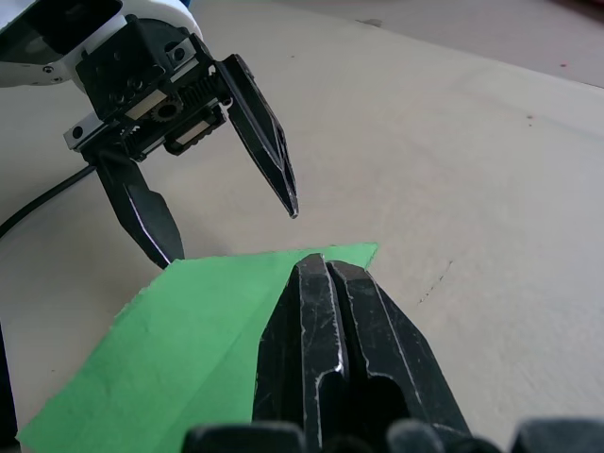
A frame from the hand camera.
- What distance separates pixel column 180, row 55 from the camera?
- The depth is 16.2 cm.
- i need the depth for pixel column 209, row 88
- 17.3 cm or so.
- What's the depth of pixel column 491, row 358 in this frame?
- 14.0 cm, roughly.
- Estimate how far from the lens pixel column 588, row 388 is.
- Depth: 12.8 cm.
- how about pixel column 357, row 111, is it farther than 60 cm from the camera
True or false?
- False
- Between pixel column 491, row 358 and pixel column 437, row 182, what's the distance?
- Approximately 9.9 cm.
